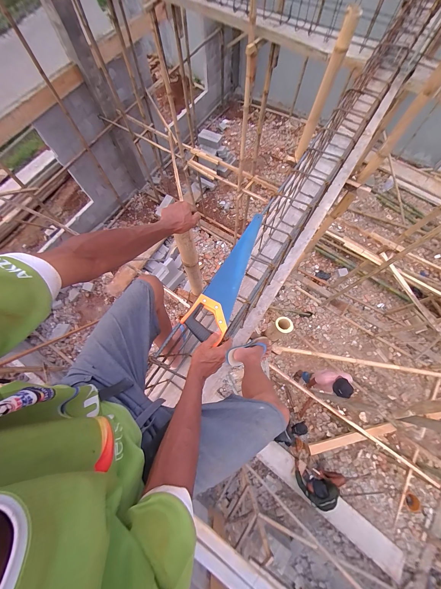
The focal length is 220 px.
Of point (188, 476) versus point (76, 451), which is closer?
point (76, 451)

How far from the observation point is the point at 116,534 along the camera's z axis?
9.25 inches

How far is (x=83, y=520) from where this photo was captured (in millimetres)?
182

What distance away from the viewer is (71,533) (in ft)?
0.556

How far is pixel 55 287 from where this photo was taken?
293 mm

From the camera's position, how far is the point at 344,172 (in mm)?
1493

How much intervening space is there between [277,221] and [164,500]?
4.274 ft

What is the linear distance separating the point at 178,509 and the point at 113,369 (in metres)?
0.318

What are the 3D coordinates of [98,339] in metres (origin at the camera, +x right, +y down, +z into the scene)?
(-0.303, 0.111, 0.544)

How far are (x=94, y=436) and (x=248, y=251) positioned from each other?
552 millimetres

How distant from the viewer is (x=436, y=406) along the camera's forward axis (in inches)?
48.42

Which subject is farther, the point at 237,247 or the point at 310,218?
the point at 310,218

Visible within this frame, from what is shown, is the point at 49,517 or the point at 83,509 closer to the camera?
the point at 49,517

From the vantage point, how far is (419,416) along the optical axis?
4.293 ft

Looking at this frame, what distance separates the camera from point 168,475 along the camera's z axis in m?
0.344

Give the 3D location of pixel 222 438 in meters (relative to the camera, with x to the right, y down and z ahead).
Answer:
(0.005, 0.331, 0.505)

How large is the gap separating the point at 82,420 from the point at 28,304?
0.163m

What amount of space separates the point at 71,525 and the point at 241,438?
0.419 metres

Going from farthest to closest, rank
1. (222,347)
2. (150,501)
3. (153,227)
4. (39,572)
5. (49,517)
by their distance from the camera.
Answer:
(222,347) > (153,227) > (150,501) > (49,517) > (39,572)

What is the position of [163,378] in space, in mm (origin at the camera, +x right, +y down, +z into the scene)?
(-256, 378, 987)

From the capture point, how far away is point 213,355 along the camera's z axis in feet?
1.782

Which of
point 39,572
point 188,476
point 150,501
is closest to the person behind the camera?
point 39,572

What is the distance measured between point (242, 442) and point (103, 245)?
52.3 centimetres
